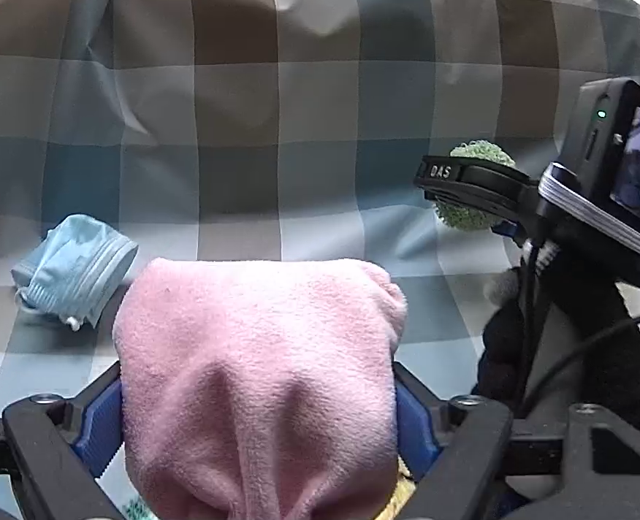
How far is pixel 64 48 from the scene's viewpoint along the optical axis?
0.35m

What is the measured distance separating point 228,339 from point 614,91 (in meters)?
0.18

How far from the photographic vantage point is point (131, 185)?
0.41 m

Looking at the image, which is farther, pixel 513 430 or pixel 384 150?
pixel 384 150

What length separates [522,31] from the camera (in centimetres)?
42.2

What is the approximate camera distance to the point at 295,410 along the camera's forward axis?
4.42 inches

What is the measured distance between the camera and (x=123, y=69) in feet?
1.23

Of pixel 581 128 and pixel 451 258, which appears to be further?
pixel 451 258

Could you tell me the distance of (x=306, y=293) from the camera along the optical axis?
0.13m

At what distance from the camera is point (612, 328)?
0.20 metres

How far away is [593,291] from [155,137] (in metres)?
0.32

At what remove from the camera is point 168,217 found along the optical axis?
16.49 inches

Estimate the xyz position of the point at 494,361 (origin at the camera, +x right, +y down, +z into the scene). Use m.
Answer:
(0.087, 0.050, 0.259)

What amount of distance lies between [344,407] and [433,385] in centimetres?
24.0

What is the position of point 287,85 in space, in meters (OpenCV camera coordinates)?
(-0.023, -0.131, 0.397)

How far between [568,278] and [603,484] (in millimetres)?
168

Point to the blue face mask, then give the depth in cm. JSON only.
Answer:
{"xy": [74, 274], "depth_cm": 31.9}

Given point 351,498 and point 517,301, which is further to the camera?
point 517,301
